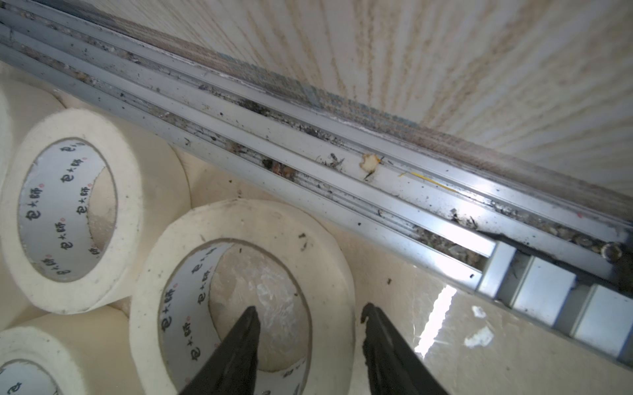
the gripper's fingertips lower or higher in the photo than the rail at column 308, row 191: lower
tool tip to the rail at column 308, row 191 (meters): 0.080
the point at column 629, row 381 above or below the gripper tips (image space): below
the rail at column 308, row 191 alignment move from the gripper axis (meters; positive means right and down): -0.004, -0.021
